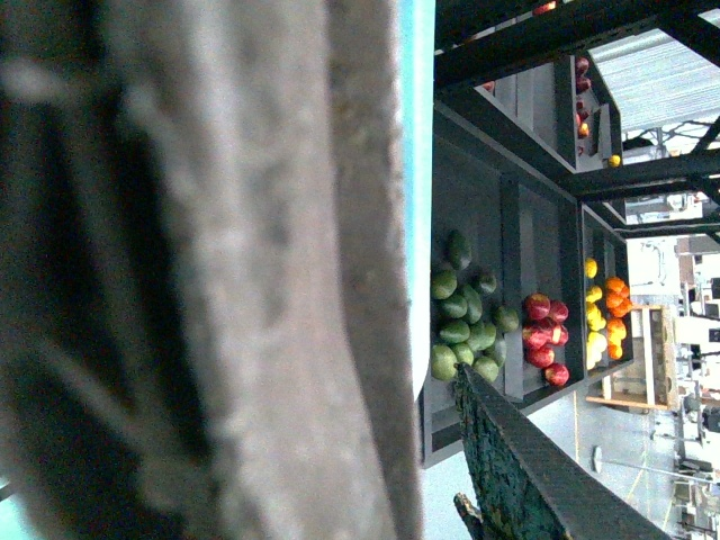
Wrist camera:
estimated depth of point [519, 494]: 0.069 metres
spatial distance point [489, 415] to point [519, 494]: 0.014 metres
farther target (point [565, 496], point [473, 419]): point [473, 419]
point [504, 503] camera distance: 0.074 metres
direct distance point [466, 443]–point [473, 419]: 0.008 metres
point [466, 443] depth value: 0.090 metres
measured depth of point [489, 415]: 0.079 metres
